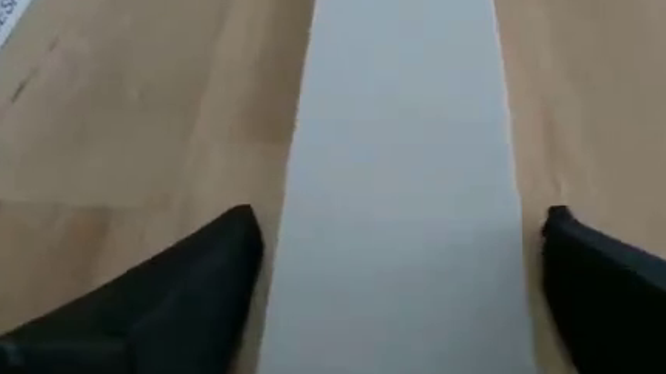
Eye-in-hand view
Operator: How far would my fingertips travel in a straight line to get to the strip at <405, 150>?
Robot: 1.9 centimetres
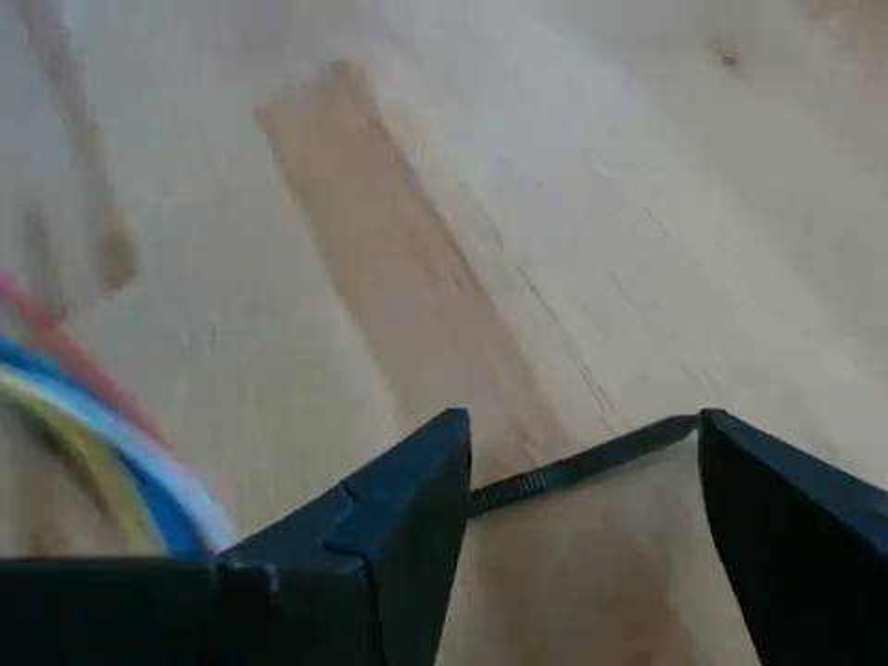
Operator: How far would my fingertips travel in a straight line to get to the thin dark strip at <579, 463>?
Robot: 1.1 centimetres
